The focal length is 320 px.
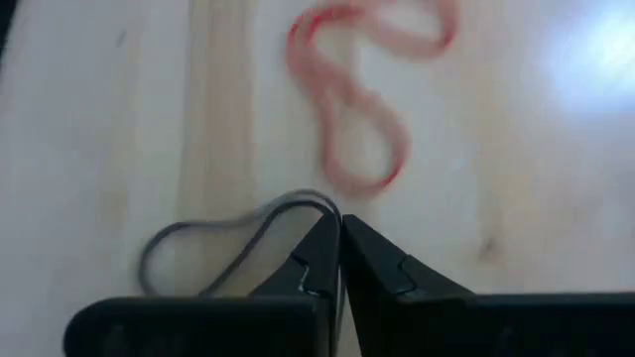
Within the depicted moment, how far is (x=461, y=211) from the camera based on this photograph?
0.118m

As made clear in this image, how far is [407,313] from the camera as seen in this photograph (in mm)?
57

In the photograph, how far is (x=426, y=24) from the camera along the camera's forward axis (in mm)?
143

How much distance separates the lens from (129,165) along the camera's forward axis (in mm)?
117

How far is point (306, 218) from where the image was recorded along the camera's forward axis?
0.376 ft

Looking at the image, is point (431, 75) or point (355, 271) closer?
point (355, 271)

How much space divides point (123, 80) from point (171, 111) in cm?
2.4

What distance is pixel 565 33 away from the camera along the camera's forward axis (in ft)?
0.478

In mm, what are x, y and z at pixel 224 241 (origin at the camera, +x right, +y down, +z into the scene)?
(-31, 22, 111)

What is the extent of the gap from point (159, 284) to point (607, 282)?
15.5 centimetres

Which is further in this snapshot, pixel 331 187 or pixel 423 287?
pixel 331 187

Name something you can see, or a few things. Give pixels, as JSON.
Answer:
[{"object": "thin grey rubber band", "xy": [198, 247]}]

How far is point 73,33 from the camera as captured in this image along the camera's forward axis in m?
0.131

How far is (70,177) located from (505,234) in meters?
0.158

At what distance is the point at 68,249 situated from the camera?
10.7cm

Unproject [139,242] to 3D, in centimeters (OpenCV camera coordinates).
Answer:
(-6.0, 2.2, 10.9)

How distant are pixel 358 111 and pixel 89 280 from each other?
0.365 ft

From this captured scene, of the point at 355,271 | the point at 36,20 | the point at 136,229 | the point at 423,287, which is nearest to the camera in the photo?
the point at 423,287
